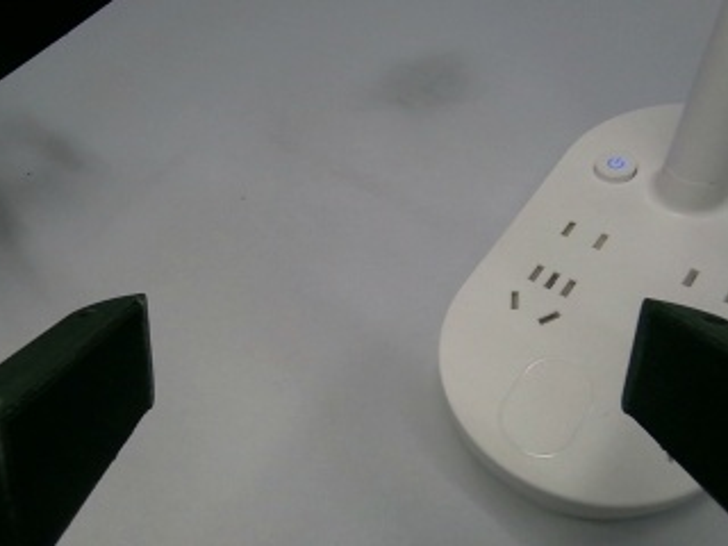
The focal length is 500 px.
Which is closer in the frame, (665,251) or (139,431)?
(665,251)

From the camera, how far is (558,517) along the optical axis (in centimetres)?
17.2

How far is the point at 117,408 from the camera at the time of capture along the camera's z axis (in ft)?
0.250

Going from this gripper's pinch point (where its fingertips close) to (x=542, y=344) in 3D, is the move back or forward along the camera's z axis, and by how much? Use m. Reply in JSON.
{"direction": "forward", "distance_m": 0.061}

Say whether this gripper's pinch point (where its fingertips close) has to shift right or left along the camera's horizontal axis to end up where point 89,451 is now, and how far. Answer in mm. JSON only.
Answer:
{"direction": "left", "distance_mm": 42}

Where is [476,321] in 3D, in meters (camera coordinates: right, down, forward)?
(0.041, 0.018, 0.185)

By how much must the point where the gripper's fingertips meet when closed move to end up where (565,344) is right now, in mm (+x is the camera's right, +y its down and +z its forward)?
(66, 18, 60)

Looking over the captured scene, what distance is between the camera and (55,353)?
6.8 cm

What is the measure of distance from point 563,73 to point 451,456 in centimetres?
22.0

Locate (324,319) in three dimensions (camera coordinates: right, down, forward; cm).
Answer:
(-1.9, 2.2, 23.7)

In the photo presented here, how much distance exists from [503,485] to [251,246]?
17.3cm

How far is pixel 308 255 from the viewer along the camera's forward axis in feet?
0.855

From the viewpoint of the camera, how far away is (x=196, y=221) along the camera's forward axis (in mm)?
298

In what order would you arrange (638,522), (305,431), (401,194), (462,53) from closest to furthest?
1. (638,522)
2. (305,431)
3. (401,194)
4. (462,53)

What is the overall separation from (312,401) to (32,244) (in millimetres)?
247

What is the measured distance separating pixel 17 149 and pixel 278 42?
24.3cm

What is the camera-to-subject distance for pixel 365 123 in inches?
12.01

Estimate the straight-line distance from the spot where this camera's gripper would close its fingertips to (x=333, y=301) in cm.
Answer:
13.0

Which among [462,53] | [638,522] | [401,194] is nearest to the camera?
[638,522]

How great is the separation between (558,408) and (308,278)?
0.443ft

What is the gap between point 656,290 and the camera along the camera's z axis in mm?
175

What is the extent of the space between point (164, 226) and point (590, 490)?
10.34 inches

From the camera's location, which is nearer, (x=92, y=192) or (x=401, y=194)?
(x=401, y=194)

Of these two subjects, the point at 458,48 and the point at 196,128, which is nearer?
the point at 458,48

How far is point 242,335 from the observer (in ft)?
0.801

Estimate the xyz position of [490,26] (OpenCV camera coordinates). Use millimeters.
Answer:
(81, -160, 325)

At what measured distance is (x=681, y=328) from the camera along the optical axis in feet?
0.261
